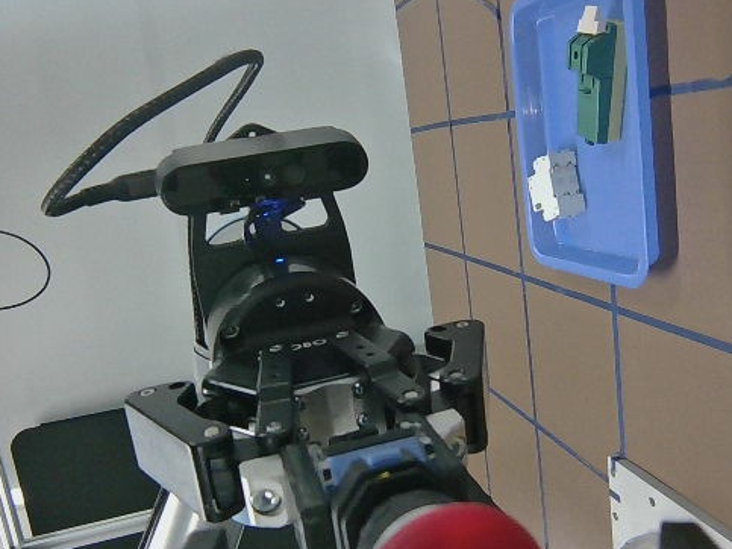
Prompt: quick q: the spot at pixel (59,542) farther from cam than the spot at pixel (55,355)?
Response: Nope.

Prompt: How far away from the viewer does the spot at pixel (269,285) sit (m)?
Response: 0.28 m.

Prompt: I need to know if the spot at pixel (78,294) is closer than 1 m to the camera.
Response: Nope.

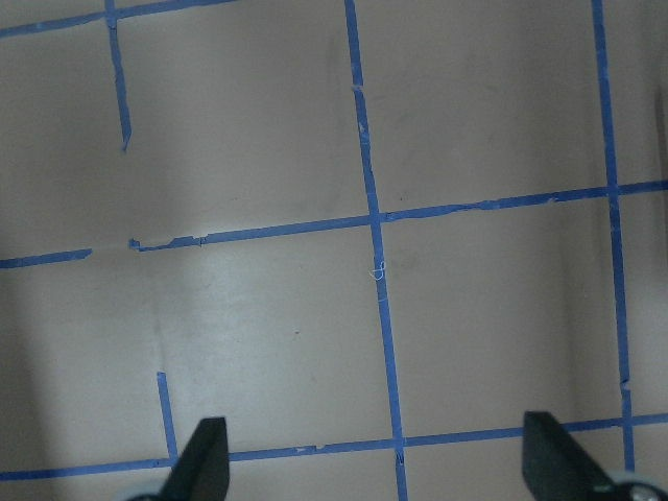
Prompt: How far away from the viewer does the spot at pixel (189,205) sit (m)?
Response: 0.51 m.

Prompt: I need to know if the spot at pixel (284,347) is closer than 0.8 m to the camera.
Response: Yep.

